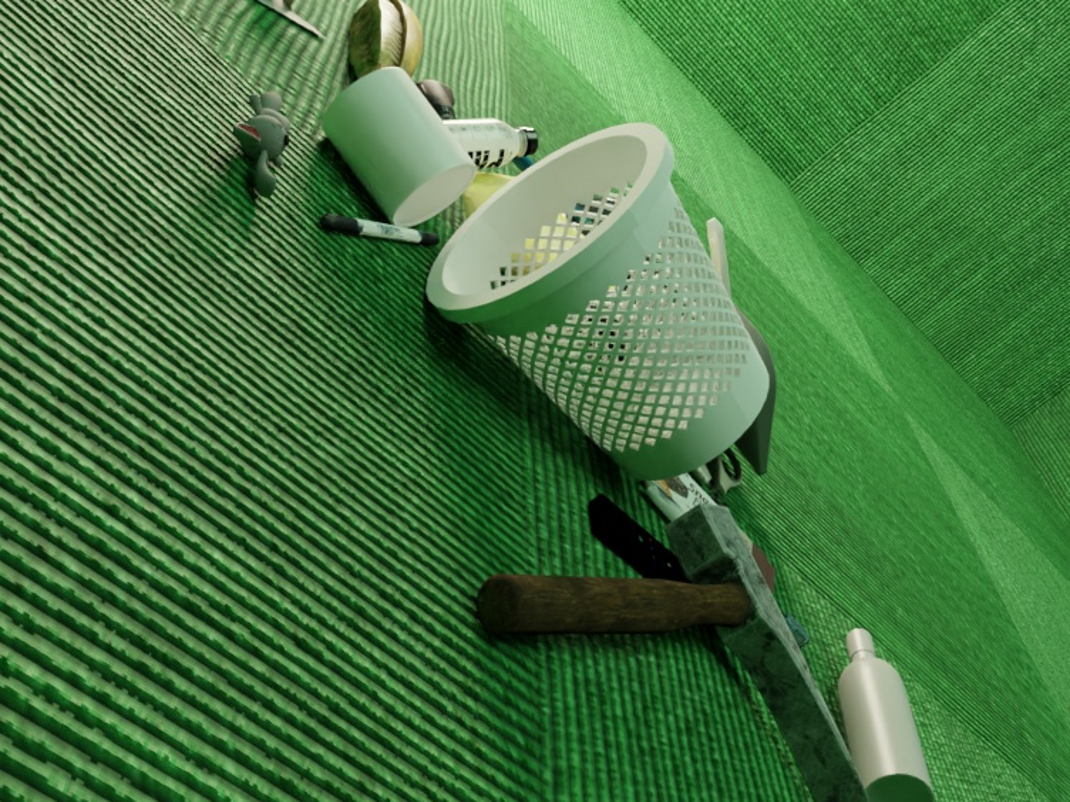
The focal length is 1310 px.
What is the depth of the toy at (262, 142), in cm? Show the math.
Endpoints: (249, 98), (275, 186)
Physical size ≈ 5.8 cm
Size in pixels = sqrt((275 - 249)^2 + (186 - 98)^2) = 92 px
Depth = focal length * physical size / size in pixels = 1310 * 5.8 / 92 = 82.6 cm
